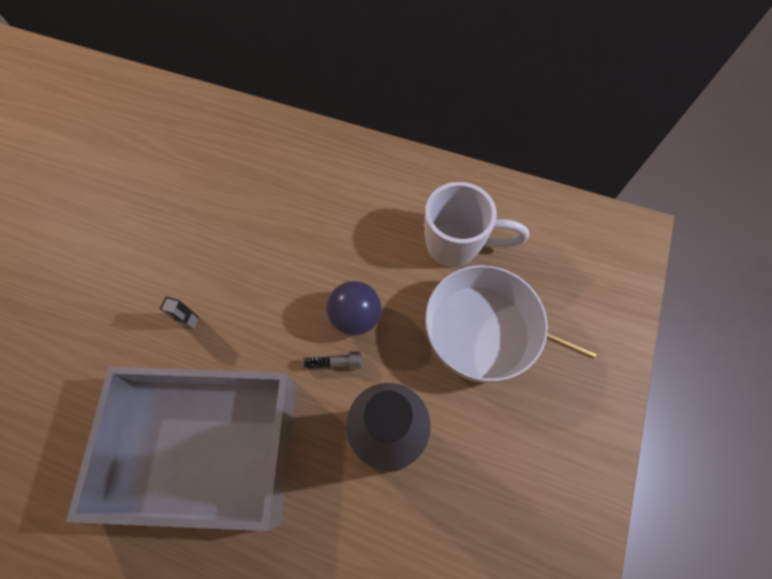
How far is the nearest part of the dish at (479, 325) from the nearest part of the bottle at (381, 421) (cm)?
About 5.4 cm
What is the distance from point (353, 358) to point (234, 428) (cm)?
About 13.4 cm
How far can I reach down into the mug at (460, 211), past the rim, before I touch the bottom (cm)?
About 6.7 cm
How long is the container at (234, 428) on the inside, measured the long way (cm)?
About 15.7 cm
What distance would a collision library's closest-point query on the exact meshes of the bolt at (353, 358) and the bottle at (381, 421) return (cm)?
About 4.3 cm
